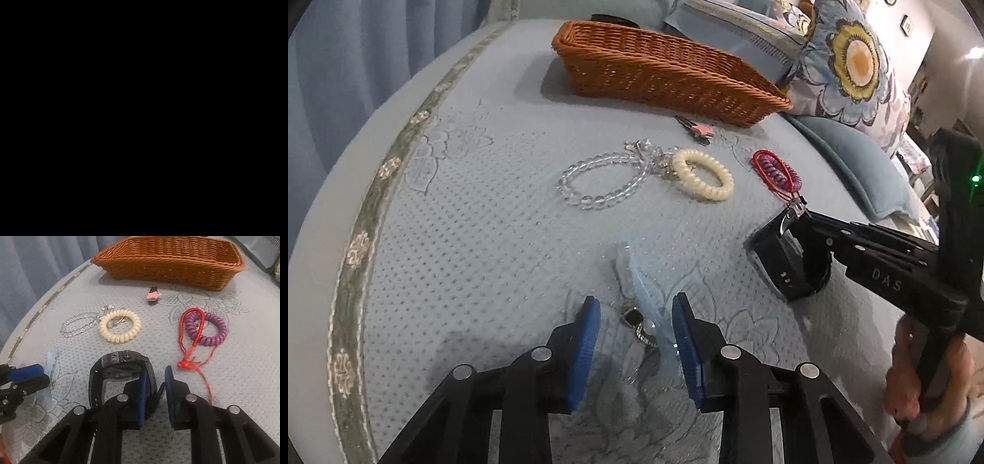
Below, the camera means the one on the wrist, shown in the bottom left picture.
Q: is the black watch located at (120, 369) closer than 7 centimetres to the camera
A: nope
Q: Find the distance between the brown wicker basket located at (168, 261) and the camera.
A: 17 centimetres
Q: What distance is the surface at (98, 269) from the camera at?
A: 36 centimetres
Q: Taking depth into account, what's the distance between the brown wicker basket located at (168, 261) and the black watch located at (120, 369)?
A: 16 centimetres
